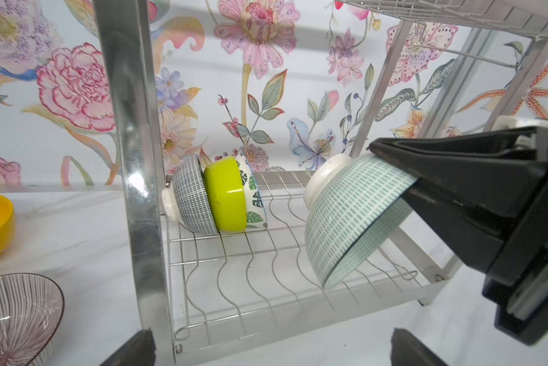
Pushing the pale green dashed bowl at (x=358, y=210) to the dish rack at (x=241, y=281) moves it, in depth from the camera, farther
Along the image's vertical axis, the dish rack at (x=241, y=281) is displaced from the lime-green bowl at (x=222, y=181) in this direction: down.
Best lateral move for the gripper to clear the lime-green bowl at (x=222, y=181): right.
Carrying the pale green dashed bowl at (x=358, y=210) to the lime-green bowl at (x=222, y=181) means a horizontal move to the left in the frame.
the pale green dashed bowl at (x=358, y=210) is the destination; in depth from the camera, the lime-green bowl at (x=222, y=181) goes closer
The gripper is, relative to the dish rack at (x=241, y=281) in this image, on the right.
